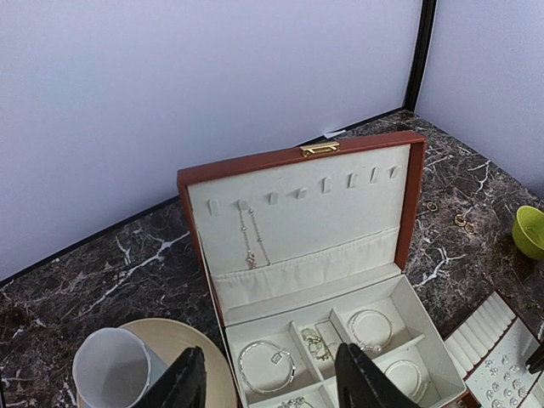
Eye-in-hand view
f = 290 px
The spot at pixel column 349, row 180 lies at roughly 26.6 cm from the camera.
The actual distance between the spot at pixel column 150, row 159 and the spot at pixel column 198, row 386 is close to 44.5 cm.
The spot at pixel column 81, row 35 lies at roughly 28.9 cm from the camera.
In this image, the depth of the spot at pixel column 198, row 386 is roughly 8.5 cm.
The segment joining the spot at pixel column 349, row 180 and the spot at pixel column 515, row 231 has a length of 40.2 cm.
